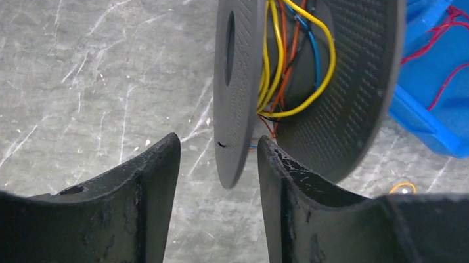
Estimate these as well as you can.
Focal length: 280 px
[INFO] closest to fingertips between the blue bin at pixel (461, 128) and the perforated disc at pixel (326, 138): The perforated disc.
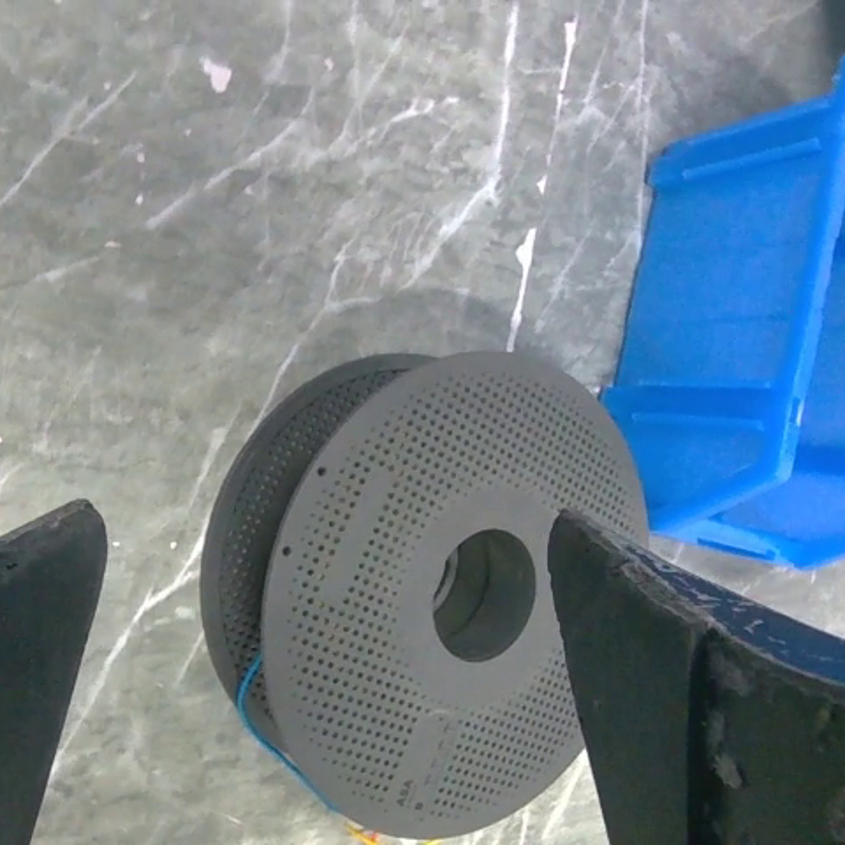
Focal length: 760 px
[INFO] closest to fingertips between the dark grey perforated plastic spool at pixel (298, 426) and the blue bin at pixel (775, 400): The dark grey perforated plastic spool.
